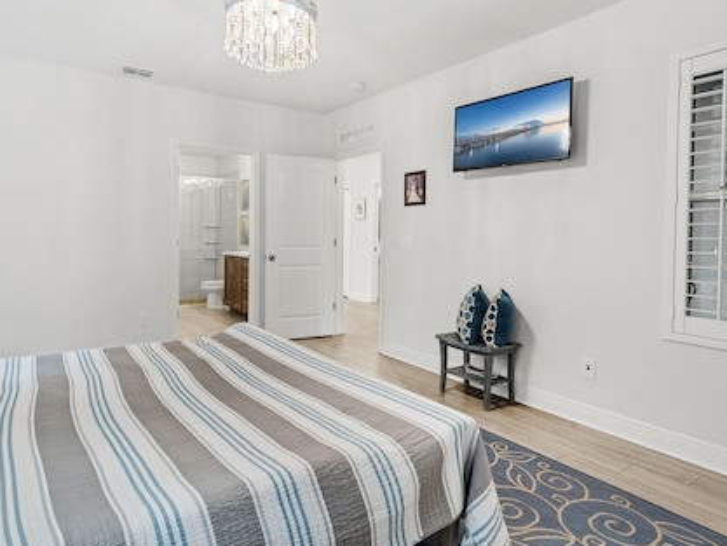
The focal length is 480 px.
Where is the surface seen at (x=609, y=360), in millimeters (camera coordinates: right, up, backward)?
(1470, -516, -3090)

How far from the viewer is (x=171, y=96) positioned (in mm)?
4234

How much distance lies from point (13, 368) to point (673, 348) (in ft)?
11.1

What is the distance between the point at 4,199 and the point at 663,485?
4.68m

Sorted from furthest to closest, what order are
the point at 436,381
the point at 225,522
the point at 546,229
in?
the point at 436,381
the point at 546,229
the point at 225,522

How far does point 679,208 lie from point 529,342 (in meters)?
1.26

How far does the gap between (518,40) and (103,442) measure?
137 inches

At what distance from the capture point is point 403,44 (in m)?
3.40

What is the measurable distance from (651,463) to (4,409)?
3041 millimetres

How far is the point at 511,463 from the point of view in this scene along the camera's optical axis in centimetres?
263

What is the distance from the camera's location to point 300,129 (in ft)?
17.0

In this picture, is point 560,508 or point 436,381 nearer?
point 560,508

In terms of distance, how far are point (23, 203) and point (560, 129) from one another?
13.3 ft

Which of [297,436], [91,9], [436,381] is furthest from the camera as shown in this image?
[436,381]

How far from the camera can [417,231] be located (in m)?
4.33

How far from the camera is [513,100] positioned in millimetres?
3374

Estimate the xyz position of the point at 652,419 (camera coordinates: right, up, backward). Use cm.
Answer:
(161, -81, -291)

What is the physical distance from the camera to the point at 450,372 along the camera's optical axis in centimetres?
368

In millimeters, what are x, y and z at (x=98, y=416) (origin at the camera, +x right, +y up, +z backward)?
(-953, -509, -1663)

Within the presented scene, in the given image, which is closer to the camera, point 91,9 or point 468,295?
point 91,9

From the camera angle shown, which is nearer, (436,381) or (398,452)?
(398,452)

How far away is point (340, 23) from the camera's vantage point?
302 cm

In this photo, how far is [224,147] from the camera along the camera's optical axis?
4609 millimetres
